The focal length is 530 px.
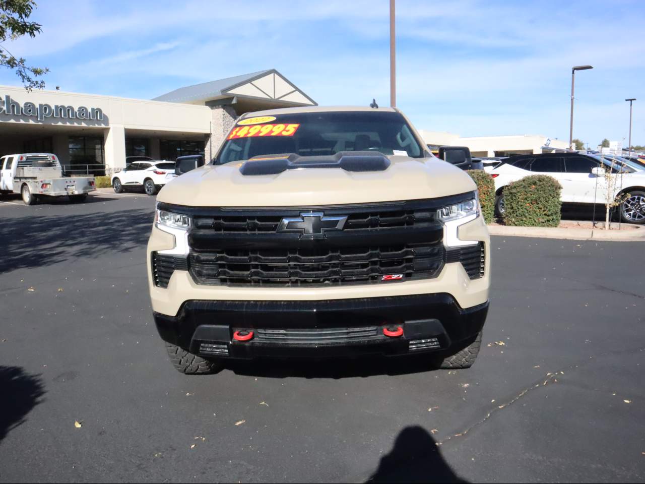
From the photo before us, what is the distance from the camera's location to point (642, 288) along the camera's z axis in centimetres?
636

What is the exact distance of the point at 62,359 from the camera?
427 centimetres

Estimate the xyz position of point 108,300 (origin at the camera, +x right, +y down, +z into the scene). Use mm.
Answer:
(-2458, 667, 6039)

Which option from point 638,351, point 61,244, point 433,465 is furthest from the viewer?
point 61,244

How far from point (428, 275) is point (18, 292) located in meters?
5.55

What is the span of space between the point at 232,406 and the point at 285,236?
4.14 ft

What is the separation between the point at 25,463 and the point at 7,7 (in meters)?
9.46

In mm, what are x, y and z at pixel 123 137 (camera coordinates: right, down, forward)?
(-11684, -6146, 30969)

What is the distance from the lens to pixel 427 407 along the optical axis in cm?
333

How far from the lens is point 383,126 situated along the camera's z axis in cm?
471

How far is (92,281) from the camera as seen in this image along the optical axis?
275 inches

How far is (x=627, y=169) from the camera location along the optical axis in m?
11.9

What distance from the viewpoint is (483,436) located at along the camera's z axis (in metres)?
2.98

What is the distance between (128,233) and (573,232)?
30.5ft

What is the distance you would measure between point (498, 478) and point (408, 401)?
2.96 ft

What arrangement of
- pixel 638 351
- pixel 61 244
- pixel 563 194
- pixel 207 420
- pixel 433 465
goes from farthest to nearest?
pixel 563 194
pixel 61 244
pixel 638 351
pixel 207 420
pixel 433 465

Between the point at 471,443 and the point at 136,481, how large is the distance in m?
1.78

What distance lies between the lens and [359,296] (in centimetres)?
293

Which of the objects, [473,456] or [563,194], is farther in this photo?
[563,194]

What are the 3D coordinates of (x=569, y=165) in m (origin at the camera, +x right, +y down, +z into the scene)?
(6.01, -1.87, 12.80)

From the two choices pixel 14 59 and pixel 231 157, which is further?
pixel 14 59

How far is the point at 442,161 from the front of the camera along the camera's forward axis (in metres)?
4.00

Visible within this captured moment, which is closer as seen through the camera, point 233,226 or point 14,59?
point 233,226
